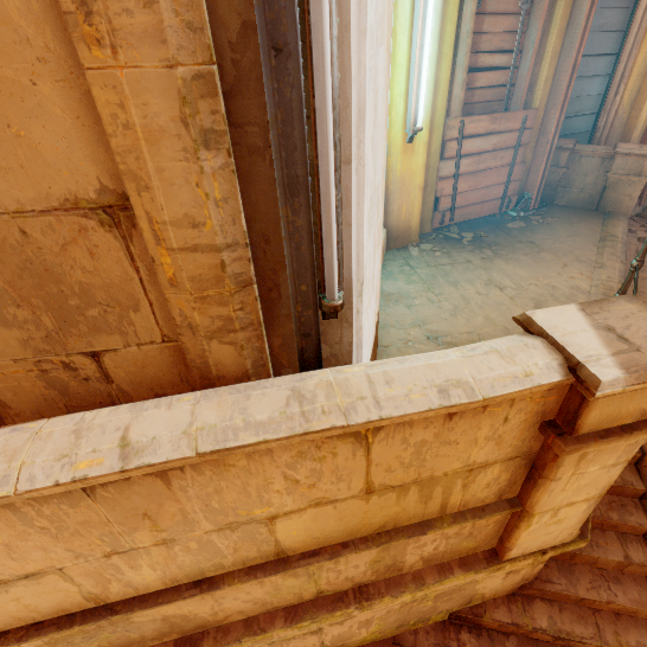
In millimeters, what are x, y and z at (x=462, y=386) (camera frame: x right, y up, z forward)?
(606, -277, 1604)

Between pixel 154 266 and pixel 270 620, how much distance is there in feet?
7.86

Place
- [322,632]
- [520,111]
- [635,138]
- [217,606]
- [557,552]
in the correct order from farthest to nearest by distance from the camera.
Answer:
[635,138]
[520,111]
[322,632]
[557,552]
[217,606]

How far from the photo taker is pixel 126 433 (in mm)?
1497

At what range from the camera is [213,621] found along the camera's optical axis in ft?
7.80

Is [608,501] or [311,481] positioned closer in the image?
[311,481]

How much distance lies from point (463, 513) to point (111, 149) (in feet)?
8.28

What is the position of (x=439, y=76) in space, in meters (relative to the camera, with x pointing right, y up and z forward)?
(1.42, 3.00, 4.68)

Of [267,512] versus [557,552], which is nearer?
[267,512]

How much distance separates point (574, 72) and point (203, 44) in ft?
20.8

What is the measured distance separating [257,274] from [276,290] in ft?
0.42

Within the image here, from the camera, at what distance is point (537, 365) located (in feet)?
5.48

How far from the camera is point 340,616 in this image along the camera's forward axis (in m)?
2.46

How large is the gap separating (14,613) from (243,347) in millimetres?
1755

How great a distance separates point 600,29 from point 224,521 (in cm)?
811

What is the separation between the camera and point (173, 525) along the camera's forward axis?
5.69ft

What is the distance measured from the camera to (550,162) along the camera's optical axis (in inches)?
236

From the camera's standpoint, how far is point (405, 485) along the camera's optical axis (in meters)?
1.96

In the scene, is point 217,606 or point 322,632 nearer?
point 217,606

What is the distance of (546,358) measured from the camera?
5.57 ft

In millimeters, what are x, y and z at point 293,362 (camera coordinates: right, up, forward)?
(-172, -230, 2232)

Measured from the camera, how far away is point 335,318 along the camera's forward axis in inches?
81.2

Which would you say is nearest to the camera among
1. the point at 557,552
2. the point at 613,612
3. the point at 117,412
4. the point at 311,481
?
the point at 117,412
